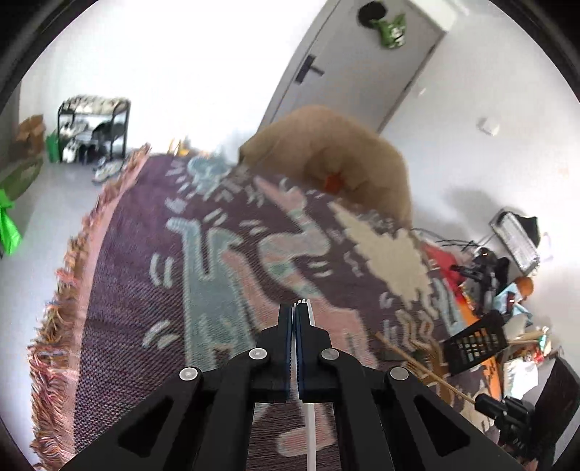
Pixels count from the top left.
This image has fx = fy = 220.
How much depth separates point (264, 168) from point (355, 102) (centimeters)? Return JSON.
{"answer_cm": 69.4}
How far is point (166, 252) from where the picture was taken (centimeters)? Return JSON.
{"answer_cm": 20.8}
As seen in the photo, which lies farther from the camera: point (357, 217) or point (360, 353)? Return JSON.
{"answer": "point (357, 217)"}
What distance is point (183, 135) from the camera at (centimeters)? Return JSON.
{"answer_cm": 128.6}
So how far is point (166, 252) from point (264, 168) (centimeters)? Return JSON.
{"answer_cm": 42.9}
